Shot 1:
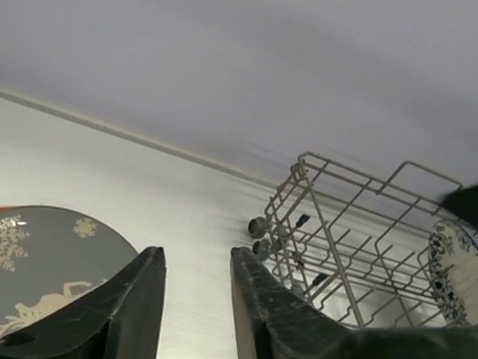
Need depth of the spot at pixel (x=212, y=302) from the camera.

It's about 56.7 cm away.

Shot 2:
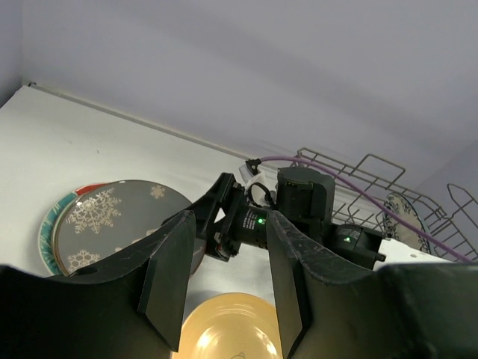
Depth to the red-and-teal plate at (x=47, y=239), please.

That's 39.6 cm.

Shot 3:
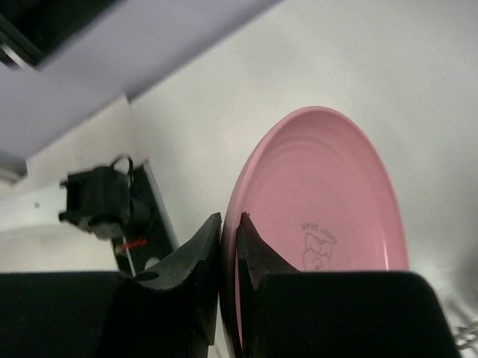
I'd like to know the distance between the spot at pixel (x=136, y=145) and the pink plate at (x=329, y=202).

40.3 cm

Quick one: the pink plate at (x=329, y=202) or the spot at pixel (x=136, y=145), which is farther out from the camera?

That would be the spot at pixel (x=136, y=145).

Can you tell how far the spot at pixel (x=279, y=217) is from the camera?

Close to 19.9 cm.

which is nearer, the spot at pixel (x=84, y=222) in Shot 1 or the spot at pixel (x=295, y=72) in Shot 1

That's the spot at pixel (x=84, y=222) in Shot 1.

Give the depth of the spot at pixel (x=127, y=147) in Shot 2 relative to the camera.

The camera is 61.5 cm from the spot at pixel (x=127, y=147) in Shot 2.

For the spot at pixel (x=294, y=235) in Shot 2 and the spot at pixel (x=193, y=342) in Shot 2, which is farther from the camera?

Probably the spot at pixel (x=193, y=342) in Shot 2.

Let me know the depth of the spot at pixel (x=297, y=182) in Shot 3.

Maybe 21.4 cm.

